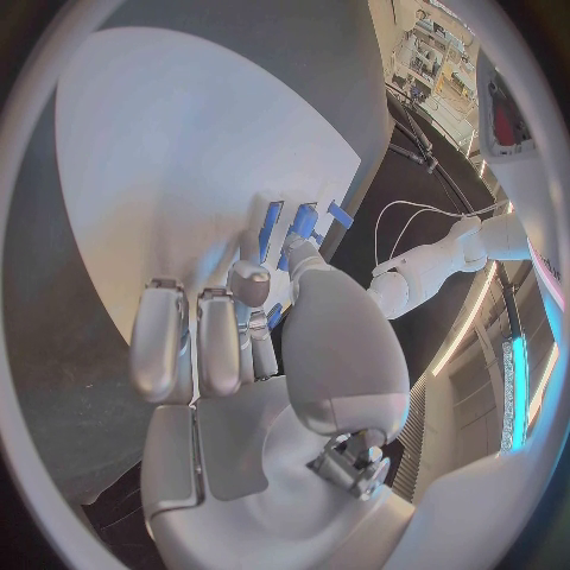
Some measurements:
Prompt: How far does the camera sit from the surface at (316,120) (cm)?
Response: 11.3

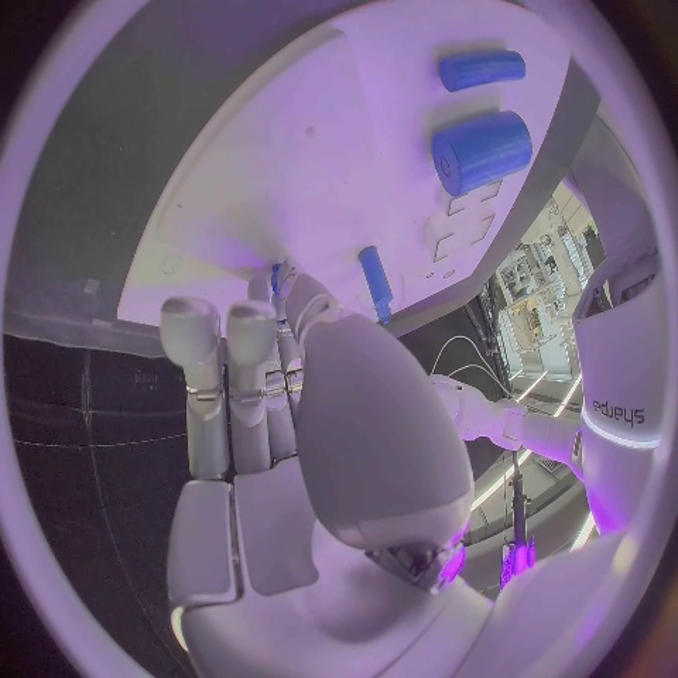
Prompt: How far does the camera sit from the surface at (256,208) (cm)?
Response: 9.0

